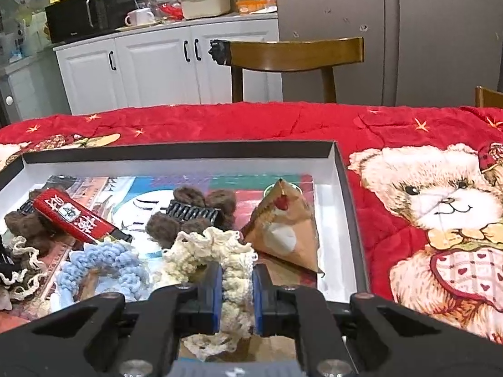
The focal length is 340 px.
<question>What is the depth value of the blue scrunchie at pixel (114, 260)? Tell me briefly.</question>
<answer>19.5cm or so.</answer>
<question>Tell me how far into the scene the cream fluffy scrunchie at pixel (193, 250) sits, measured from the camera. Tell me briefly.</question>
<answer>14.4cm from the camera.</answer>
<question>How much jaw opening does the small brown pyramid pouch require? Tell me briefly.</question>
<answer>It measures about 4.2cm.</answer>
